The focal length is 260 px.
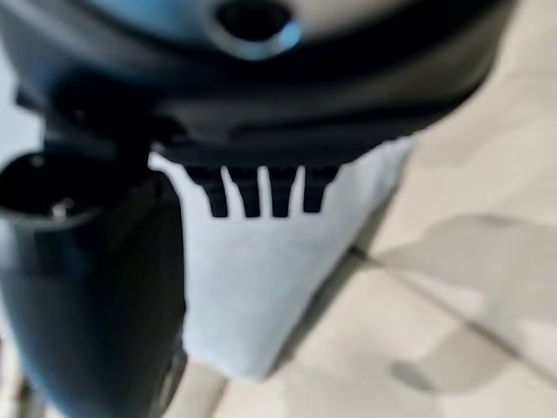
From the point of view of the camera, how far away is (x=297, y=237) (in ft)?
0.767

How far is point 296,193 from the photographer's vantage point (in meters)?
0.221

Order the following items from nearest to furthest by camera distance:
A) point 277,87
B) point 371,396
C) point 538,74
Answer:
point 277,87 → point 538,74 → point 371,396

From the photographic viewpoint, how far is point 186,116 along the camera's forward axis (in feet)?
0.178

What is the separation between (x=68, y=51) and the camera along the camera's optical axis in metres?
0.043

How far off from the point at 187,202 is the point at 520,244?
239 mm

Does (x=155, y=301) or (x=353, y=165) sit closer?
(x=155, y=301)

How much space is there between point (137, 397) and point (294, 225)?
169 mm

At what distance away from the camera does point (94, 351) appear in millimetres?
62

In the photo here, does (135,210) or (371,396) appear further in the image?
(371,396)

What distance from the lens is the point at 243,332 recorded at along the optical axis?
0.264 metres

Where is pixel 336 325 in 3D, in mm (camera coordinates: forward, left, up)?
(297, -66, -121)

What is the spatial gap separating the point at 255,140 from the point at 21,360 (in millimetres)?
77

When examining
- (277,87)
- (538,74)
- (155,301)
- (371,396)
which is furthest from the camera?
(371,396)

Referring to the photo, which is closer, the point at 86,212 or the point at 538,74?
the point at 86,212

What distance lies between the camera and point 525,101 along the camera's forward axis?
18.7cm

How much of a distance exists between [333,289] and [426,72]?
11.26 inches

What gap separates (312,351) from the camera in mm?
314

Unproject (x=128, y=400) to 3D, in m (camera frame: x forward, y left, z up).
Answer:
(0.073, 0.042, -0.051)

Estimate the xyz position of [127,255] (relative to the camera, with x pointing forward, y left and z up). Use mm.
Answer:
(61, 35, -9)

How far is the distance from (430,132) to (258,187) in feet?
0.711

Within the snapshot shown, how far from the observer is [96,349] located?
0.203ft

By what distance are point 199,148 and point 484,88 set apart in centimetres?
25.4
